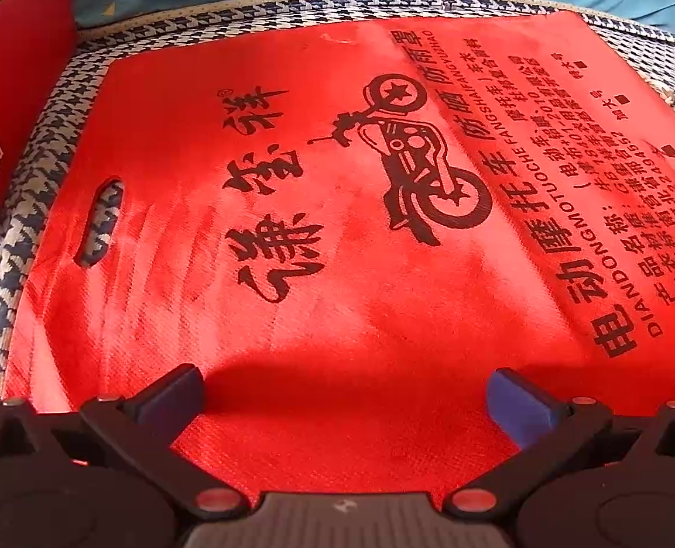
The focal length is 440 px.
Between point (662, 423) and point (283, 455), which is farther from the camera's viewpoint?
point (283, 455)

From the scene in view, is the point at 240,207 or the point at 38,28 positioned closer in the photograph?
the point at 240,207

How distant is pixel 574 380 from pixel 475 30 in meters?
0.334

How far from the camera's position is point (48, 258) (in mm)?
182

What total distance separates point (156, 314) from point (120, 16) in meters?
0.405

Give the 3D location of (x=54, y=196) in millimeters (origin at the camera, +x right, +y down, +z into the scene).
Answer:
(-167, -45, 215)

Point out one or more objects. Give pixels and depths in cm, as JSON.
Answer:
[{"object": "red shopping bag", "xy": [341, 226], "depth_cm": 20.0}]

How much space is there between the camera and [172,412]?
11.3 centimetres

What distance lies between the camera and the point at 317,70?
29.2 centimetres

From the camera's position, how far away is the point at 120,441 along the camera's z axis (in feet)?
0.239

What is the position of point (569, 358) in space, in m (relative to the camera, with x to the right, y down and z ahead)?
(0.089, 0.033, 0.148)

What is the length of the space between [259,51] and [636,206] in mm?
295

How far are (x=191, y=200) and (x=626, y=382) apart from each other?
219 mm

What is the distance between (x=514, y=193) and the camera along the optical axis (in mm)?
216

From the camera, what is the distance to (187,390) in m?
0.123

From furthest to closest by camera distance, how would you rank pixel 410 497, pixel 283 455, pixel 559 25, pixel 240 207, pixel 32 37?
pixel 559 25, pixel 32 37, pixel 240 207, pixel 283 455, pixel 410 497

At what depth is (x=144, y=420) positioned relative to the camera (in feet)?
0.318

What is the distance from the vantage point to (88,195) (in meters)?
0.216
